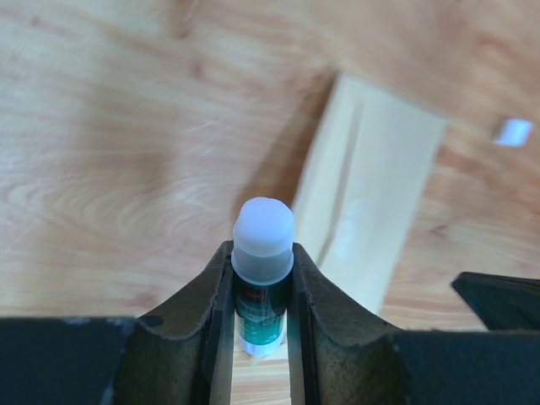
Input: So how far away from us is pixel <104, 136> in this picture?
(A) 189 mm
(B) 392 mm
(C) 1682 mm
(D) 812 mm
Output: A
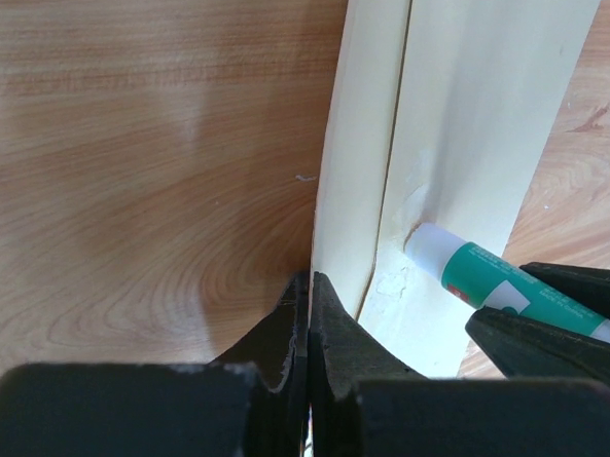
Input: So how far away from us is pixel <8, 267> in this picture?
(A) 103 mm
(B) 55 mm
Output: A
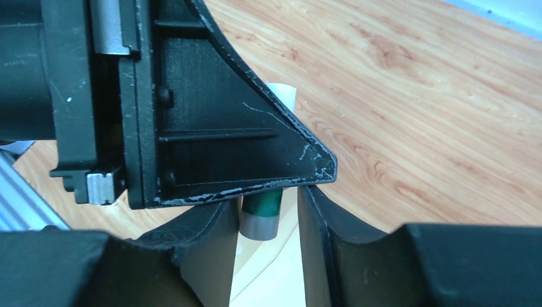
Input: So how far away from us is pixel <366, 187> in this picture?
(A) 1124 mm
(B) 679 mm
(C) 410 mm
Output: C
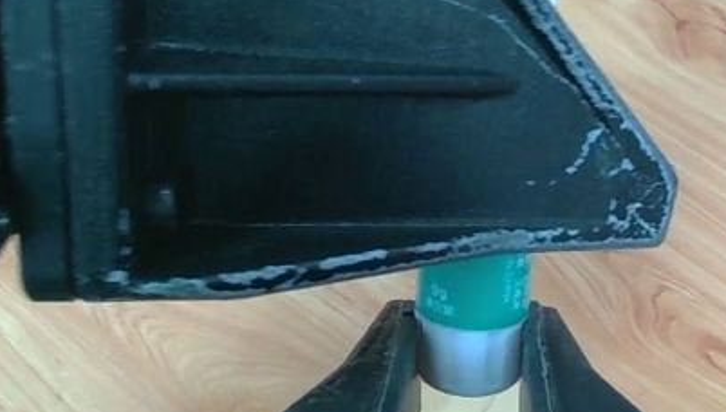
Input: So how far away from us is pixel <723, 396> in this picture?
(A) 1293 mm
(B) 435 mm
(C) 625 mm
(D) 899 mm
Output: B
